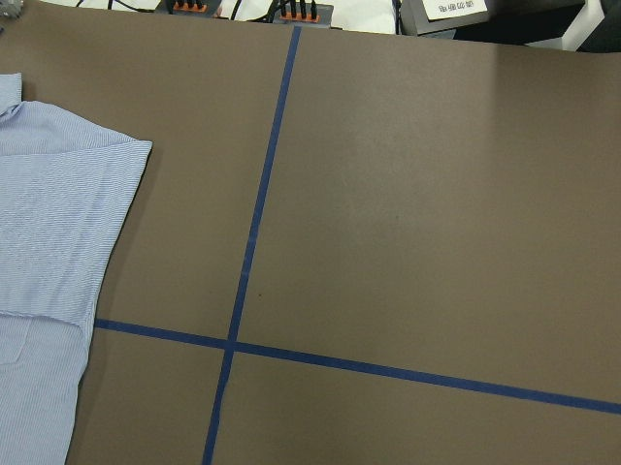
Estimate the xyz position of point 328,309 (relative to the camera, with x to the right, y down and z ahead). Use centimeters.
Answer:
(1.8, 8.4, 47.7)

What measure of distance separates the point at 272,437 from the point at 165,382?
0.125 m

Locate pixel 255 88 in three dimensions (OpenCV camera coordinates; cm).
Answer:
(-6.9, -17.5, 55.1)

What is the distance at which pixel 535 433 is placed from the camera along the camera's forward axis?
433mm

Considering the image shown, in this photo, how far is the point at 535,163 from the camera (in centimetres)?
50.4

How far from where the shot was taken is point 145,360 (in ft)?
1.559

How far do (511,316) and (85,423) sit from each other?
454mm

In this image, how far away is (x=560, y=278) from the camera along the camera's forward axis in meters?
0.470

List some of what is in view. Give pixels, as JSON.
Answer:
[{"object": "white printed label", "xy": [455, 7]}]

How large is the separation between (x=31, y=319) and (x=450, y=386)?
1.487 ft

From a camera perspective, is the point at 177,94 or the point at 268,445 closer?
the point at 268,445

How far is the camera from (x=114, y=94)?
56.3 centimetres

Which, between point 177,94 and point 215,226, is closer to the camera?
point 215,226

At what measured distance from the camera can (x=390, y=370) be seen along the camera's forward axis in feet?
1.498

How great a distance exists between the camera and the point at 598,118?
0.513 meters

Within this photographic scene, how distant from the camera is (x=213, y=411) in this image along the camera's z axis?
1.502 feet

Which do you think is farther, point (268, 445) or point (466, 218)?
point (466, 218)

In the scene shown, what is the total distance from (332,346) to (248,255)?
0.440 feet
